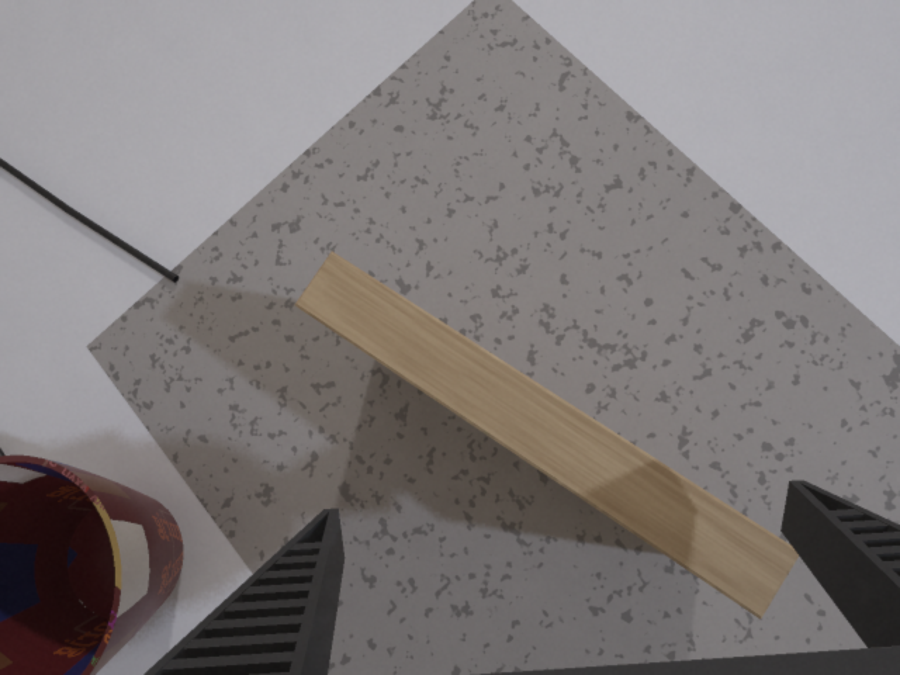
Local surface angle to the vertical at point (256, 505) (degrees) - 90 deg
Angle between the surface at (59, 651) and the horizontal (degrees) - 75 deg
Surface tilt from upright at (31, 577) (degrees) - 16 deg
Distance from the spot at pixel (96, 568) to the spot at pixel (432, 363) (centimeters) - 20.4 cm
